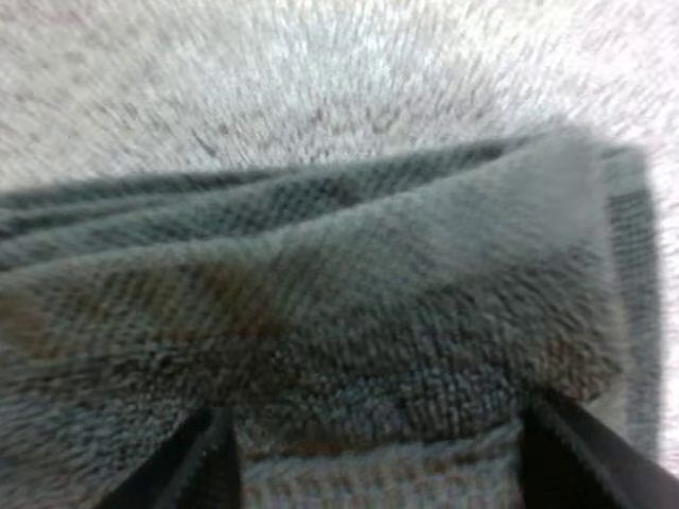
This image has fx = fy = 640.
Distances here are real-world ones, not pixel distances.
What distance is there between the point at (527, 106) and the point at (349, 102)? approx 0.035 metres
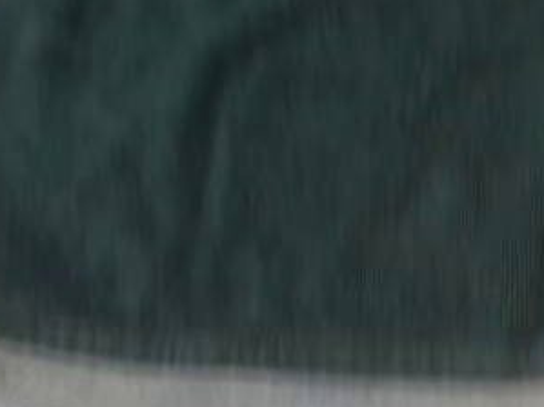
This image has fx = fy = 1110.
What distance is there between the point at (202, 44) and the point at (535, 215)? approx 0.159 metres
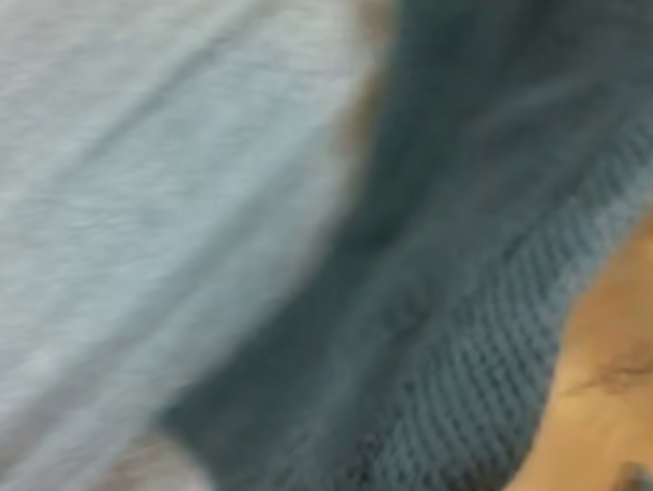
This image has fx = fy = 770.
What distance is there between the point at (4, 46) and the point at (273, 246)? approx 0.163 metres
